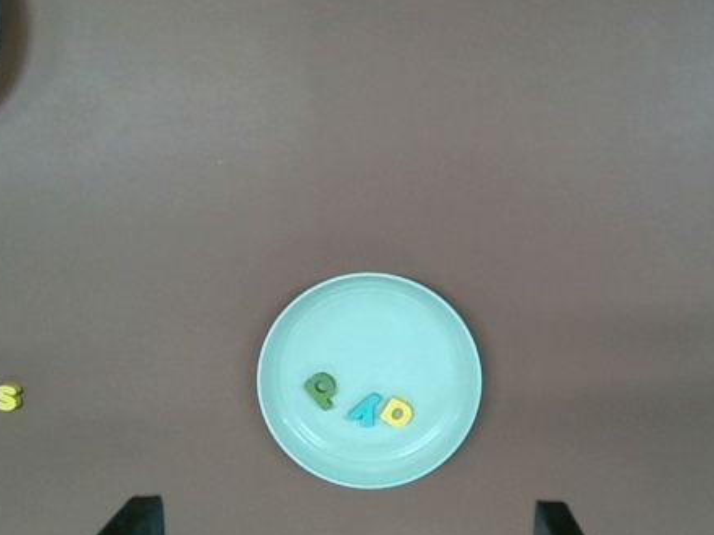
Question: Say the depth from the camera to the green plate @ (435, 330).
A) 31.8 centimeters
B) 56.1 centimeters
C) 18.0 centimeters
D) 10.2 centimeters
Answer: B) 56.1 centimeters

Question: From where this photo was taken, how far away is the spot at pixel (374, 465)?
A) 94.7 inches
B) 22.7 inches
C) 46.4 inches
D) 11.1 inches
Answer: B) 22.7 inches

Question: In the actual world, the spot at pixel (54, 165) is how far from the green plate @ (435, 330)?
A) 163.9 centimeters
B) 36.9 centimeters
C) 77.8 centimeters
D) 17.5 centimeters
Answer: B) 36.9 centimeters

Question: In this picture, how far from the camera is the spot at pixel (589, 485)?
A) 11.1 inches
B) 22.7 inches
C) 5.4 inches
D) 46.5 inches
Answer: B) 22.7 inches

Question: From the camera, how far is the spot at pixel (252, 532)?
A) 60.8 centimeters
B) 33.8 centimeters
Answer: A) 60.8 centimeters

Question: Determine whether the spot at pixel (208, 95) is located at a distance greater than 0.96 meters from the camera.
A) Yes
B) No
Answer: B) No

